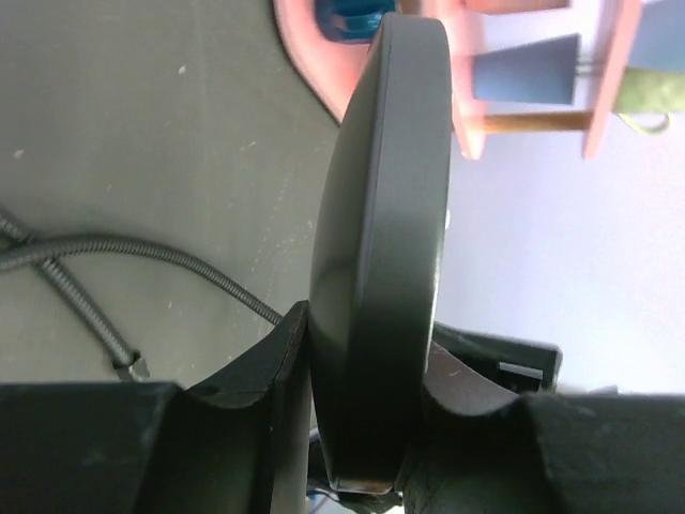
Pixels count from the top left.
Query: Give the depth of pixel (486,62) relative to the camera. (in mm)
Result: 575 millimetres.
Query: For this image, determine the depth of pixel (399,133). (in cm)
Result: 8 centimetres.
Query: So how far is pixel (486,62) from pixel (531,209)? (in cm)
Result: 35 centimetres.
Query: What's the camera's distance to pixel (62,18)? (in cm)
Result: 28 centimetres.
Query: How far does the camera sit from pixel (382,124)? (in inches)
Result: 3 inches.
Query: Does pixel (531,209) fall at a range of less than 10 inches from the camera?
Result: No.
